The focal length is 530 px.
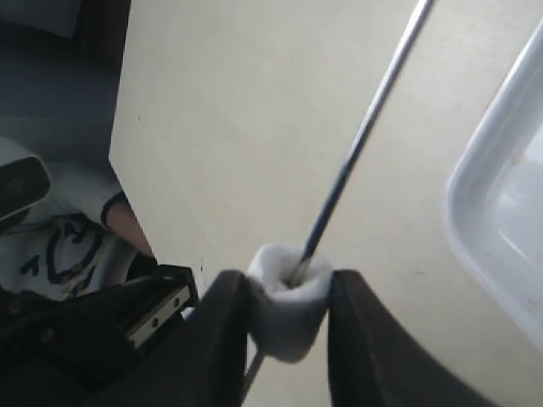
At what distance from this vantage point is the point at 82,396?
17.4 centimetres

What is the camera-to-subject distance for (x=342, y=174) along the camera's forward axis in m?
0.307

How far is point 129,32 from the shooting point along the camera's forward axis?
0.697 metres

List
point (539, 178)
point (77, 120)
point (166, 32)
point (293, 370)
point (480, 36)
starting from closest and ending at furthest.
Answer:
point (539, 178) → point (480, 36) → point (293, 370) → point (166, 32) → point (77, 120)

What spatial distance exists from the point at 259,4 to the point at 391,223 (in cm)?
21.3

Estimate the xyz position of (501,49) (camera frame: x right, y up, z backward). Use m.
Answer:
(0.095, 0.064, -0.212)

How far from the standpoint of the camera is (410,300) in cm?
26.1

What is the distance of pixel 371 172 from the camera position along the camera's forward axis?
0.284 meters

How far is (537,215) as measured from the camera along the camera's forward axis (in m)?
0.199

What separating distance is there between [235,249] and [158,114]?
0.236m

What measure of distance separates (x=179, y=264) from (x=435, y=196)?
347mm

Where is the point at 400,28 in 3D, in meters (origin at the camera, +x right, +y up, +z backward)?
(0.066, 0.090, -0.262)

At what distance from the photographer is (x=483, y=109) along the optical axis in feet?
0.723

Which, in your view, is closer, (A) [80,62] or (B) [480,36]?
(B) [480,36]

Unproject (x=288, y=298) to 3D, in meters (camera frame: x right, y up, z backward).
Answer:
(0.004, -0.020, -0.112)

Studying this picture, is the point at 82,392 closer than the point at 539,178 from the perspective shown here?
Yes

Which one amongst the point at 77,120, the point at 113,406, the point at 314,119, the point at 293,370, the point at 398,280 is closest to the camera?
the point at 113,406

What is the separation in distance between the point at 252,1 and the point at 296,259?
0.325 metres

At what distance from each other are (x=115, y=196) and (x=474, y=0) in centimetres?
99.8

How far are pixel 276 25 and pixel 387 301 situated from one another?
209mm

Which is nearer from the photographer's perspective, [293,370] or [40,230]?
[293,370]

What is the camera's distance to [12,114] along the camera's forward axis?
4.432 feet

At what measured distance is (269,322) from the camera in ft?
0.375
